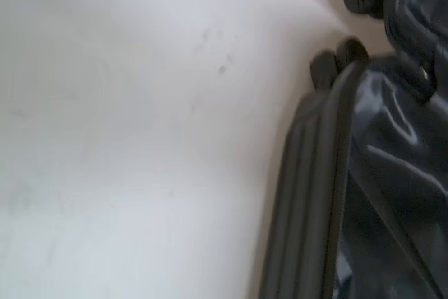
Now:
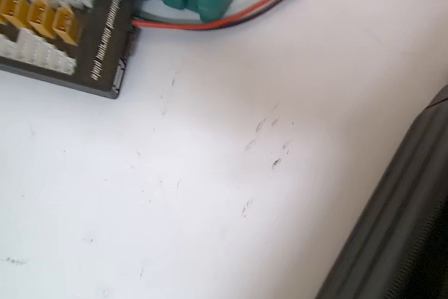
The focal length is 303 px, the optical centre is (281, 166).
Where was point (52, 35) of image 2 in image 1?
out of view
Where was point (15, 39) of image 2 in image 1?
out of view
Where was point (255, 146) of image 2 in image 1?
[201, 49]
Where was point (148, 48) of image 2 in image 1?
out of view
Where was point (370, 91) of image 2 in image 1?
[297, 25]
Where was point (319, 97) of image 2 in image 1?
[256, 20]
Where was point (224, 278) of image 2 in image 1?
[174, 169]
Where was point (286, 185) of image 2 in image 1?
[230, 90]
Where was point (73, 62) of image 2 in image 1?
out of view
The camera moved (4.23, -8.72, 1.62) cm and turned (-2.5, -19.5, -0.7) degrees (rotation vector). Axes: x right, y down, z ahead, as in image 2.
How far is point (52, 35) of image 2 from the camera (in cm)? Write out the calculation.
In image 1: out of view, so can't triangulate
Depth ≈ 19.5 cm
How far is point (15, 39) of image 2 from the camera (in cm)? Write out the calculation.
In image 1: out of view, so can't triangulate
Depth ≈ 19.1 cm
